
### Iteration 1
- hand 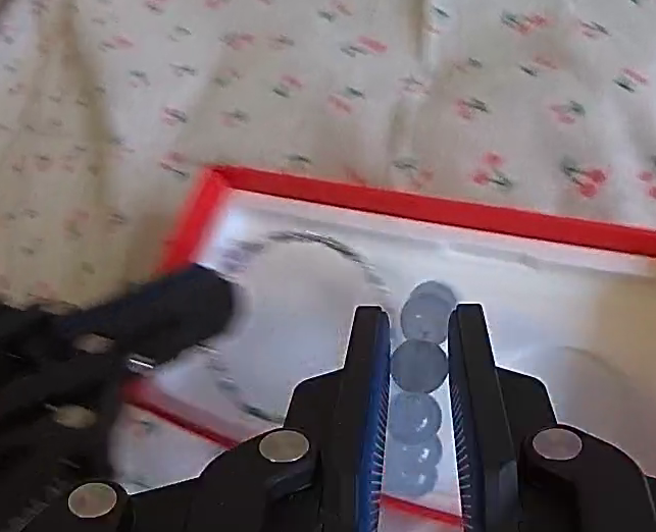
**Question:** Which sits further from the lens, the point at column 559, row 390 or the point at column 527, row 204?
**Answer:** point at column 527, row 204

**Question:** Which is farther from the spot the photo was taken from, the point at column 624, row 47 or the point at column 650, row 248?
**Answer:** point at column 624, row 47

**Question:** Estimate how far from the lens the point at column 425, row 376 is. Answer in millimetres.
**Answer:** 122


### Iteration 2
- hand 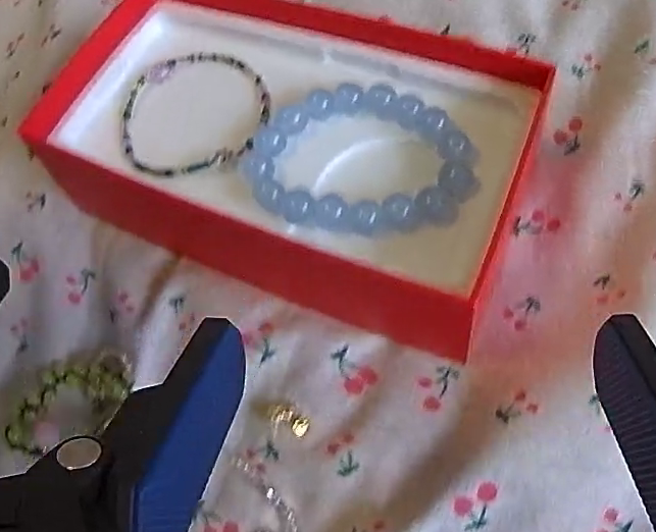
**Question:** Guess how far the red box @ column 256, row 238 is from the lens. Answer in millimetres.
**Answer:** 185

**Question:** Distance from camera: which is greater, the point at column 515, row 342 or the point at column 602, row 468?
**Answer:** point at column 515, row 342

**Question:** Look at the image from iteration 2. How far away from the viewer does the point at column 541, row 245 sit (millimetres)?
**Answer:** 223

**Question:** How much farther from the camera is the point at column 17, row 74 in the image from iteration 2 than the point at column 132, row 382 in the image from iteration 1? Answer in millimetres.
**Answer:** 150

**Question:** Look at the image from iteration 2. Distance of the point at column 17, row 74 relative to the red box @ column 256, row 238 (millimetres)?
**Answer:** 201

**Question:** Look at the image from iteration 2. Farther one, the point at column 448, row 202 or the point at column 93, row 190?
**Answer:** point at column 93, row 190

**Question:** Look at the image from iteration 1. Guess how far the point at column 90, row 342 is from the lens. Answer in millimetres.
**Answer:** 146

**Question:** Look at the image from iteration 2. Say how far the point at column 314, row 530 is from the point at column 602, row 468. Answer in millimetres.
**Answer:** 94

